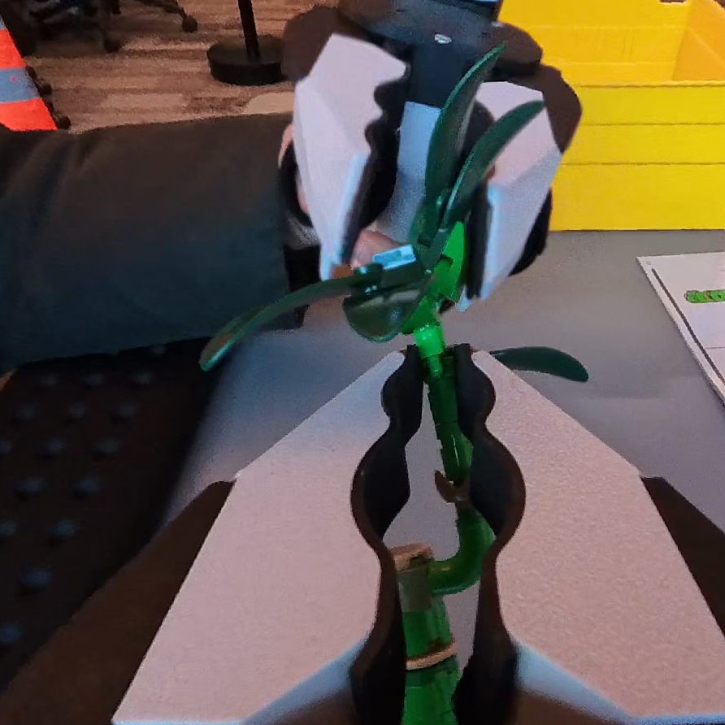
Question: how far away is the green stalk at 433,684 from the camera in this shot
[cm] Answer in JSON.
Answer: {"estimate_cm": 12.5}

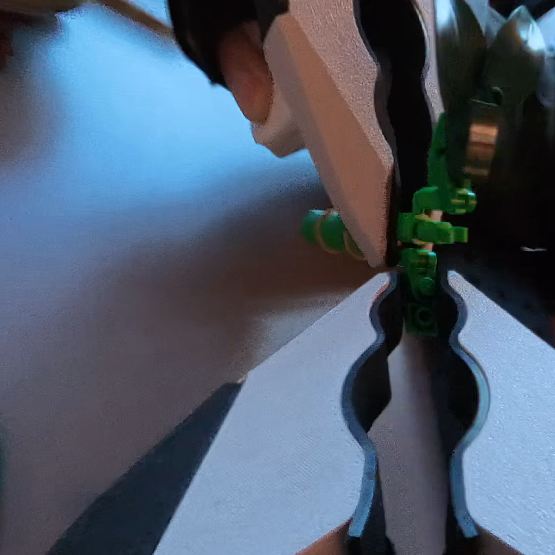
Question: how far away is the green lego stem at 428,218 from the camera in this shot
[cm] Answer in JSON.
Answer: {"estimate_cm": 14.0}

